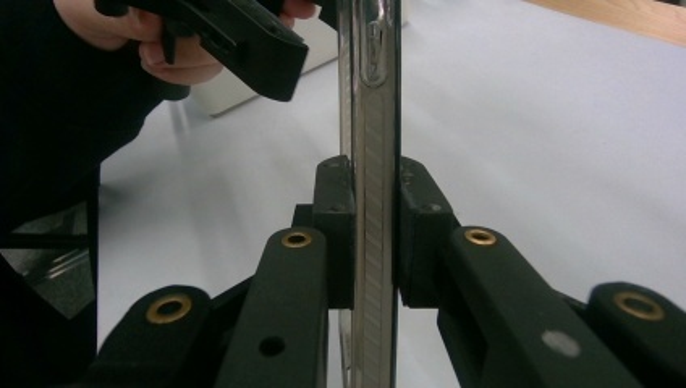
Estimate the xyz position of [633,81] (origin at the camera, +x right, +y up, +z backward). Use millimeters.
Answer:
(231, 89, -277)

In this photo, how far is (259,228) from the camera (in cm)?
26.5

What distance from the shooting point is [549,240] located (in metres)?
0.21

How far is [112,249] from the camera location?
288 millimetres

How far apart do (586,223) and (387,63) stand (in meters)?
0.19

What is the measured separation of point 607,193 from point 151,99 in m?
0.33

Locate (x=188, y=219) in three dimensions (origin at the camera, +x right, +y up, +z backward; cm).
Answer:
(-12.7, -2.1, -29.0)

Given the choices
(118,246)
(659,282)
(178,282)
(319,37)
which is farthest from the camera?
(319,37)

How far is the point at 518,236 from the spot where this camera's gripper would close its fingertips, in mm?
142

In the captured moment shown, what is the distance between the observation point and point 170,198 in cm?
31.2

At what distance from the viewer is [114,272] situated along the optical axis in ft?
0.89

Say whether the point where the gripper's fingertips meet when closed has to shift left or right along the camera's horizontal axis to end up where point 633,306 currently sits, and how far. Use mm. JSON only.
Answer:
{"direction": "right", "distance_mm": 38}

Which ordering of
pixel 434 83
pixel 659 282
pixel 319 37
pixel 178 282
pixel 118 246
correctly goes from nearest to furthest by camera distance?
pixel 659 282 < pixel 178 282 < pixel 118 246 < pixel 434 83 < pixel 319 37

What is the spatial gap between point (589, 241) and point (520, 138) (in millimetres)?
95

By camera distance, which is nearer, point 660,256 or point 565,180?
point 660,256

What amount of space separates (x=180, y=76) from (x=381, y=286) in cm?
20.7

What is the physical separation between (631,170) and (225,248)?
0.921 ft

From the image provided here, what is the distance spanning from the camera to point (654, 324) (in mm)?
53

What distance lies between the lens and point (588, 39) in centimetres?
32.7

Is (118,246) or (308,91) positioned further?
(308,91)

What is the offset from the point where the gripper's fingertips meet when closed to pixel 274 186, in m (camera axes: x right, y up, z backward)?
(-0.065, 0.012, -0.179)

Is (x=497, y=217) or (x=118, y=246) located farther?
(x=118, y=246)

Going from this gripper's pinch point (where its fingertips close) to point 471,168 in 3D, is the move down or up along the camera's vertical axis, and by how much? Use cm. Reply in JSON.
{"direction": "up", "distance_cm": 2.5}

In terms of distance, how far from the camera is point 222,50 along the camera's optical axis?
4.57 inches

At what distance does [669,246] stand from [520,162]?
0.309 feet

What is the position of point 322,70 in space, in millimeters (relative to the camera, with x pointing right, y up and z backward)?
(-22, 139, -396)

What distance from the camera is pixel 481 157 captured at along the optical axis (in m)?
0.26
